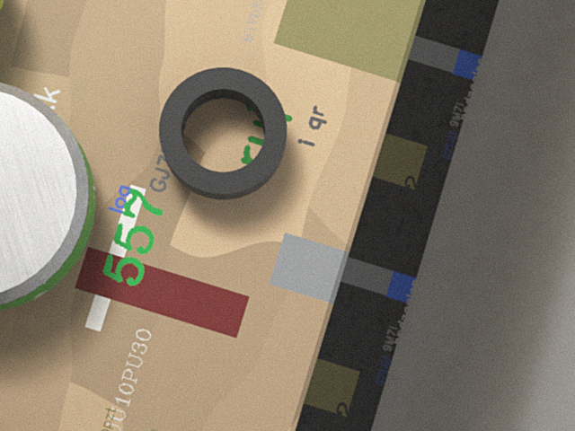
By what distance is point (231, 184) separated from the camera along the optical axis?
1.751ft

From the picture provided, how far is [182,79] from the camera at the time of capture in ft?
1.826

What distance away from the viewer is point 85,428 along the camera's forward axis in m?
0.541

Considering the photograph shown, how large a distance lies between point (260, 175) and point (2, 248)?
10.0 cm

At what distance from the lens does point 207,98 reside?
550mm

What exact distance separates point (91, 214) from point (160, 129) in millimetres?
41

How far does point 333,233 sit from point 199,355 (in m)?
0.071

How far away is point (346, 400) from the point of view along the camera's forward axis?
143.6 cm

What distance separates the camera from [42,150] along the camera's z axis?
516 mm

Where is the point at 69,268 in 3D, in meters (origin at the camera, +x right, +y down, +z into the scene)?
(-0.083, 0.020, 0.538)

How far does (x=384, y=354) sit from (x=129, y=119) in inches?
36.22

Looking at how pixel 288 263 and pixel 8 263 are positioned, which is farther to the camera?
pixel 288 263

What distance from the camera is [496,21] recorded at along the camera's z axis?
4.744 feet

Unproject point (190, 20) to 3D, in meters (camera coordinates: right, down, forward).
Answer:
(-0.038, -0.078, 0.559)

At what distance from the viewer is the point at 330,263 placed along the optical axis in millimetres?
551

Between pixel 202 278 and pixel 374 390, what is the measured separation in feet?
2.987

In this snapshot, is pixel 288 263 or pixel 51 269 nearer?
pixel 51 269

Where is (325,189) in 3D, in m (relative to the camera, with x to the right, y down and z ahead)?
(0.015, -0.010, 0.554)

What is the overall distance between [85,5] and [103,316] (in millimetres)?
123

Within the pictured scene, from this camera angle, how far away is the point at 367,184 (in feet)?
1.823
